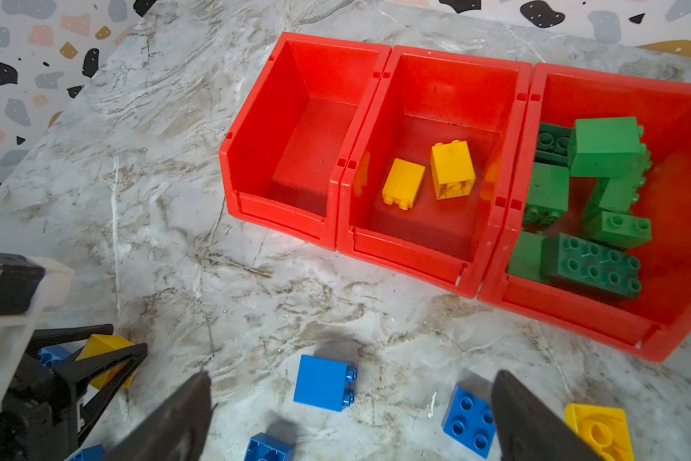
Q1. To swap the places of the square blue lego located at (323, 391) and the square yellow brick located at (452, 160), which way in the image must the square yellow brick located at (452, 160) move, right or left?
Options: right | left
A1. left

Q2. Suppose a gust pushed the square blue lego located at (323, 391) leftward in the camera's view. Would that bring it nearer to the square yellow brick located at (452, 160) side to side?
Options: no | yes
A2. no

